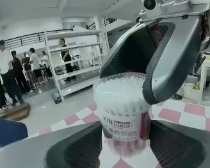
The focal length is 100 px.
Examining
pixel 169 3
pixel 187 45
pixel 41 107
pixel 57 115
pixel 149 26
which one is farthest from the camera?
pixel 41 107

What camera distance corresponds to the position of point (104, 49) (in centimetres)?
397.6

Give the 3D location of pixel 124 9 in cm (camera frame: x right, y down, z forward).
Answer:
(72.9, -330.6, 351.2)

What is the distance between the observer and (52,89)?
392.1 centimetres

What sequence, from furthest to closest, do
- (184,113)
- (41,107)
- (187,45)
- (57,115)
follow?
(41,107) → (57,115) → (184,113) → (187,45)

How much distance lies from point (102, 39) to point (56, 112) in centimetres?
309.1

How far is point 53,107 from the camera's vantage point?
99.54 inches

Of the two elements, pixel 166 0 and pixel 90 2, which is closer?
pixel 166 0

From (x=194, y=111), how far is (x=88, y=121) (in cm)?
44.6

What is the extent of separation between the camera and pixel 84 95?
2.909 m

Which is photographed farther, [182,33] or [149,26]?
[149,26]

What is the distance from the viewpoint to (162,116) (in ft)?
1.060

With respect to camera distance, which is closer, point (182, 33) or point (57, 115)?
point (182, 33)

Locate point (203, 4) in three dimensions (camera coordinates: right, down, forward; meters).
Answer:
(0.099, -0.083, 0.048)

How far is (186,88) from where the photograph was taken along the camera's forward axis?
4.602 feet

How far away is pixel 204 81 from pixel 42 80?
5.732 metres

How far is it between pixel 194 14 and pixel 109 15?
187.72 inches

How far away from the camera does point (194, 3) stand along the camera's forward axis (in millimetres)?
55

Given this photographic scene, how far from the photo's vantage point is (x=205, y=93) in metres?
1.357

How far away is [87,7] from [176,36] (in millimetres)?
4363

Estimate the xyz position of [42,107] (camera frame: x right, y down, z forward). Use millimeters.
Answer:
(-1797, 693, 2631)

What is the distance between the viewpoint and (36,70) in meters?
3.948
